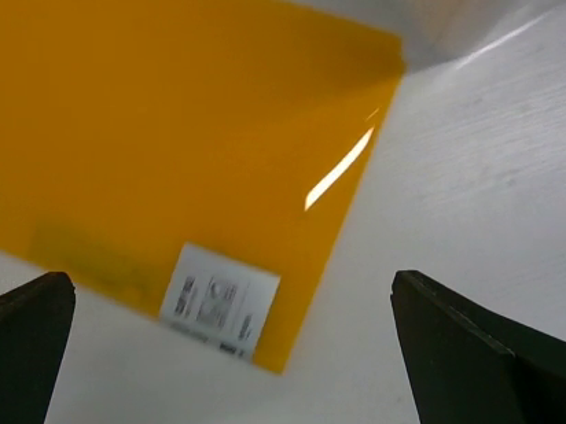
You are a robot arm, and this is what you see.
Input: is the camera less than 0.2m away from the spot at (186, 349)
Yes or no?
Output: No.
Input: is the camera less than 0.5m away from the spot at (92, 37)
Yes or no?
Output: Yes.
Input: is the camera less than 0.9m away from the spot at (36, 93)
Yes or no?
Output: Yes.
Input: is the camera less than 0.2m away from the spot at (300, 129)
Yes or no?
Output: No.
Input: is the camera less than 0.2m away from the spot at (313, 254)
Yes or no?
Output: No.
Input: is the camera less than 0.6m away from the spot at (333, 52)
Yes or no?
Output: Yes.
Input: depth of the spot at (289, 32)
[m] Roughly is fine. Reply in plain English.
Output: In this image, the depth of the spot at (289, 32) is roughly 0.37m.
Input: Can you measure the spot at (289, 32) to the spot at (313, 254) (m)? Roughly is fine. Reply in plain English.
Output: The distance of the spot at (289, 32) from the spot at (313, 254) is about 0.15m.
